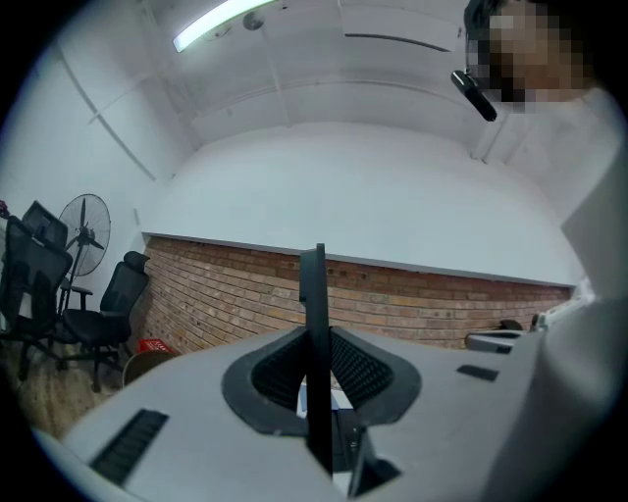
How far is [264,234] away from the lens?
85.1 centimetres

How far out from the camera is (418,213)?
77.7cm

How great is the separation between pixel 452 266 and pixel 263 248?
1.083m

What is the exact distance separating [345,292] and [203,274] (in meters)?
1.035

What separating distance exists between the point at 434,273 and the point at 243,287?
113.8 centimetres

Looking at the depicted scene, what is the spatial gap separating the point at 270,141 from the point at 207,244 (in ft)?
4.120

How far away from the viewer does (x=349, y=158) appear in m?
1.055

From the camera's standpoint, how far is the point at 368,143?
1126 mm

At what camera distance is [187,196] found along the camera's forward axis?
121.1 centimetres

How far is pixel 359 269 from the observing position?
82.7 cm

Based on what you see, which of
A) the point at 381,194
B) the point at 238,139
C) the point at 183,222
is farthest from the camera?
the point at 238,139

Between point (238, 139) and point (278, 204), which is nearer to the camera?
point (278, 204)

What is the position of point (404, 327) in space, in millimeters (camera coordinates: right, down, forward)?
(468, 404, 656)

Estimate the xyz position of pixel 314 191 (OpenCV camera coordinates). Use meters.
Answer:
(-0.007, -0.398, 0.941)

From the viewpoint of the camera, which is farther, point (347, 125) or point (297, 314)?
point (347, 125)

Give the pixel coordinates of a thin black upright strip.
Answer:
(315,294)

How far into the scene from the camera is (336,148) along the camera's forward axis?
1.139 m

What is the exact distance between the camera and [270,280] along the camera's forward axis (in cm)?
87.4
